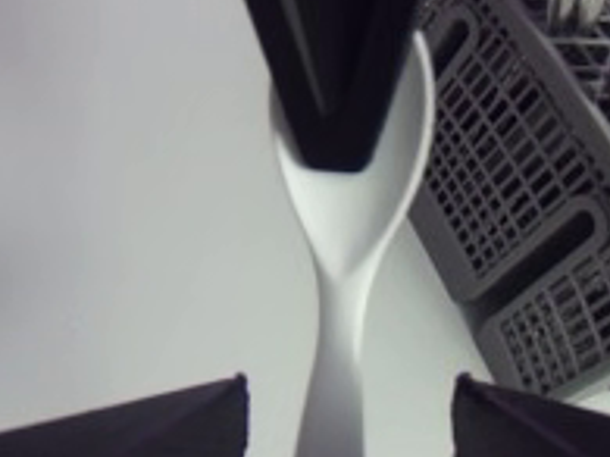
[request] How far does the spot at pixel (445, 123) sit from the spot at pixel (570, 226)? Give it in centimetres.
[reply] 7.8 centimetres
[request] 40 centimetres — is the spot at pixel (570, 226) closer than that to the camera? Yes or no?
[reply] yes
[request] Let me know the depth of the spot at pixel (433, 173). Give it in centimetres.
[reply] 32.5 centimetres
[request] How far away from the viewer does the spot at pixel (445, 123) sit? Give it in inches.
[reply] 12.3 inches
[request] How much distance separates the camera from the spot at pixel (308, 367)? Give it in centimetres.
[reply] 28.1 centimetres
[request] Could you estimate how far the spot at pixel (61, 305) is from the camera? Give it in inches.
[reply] 10.0 inches
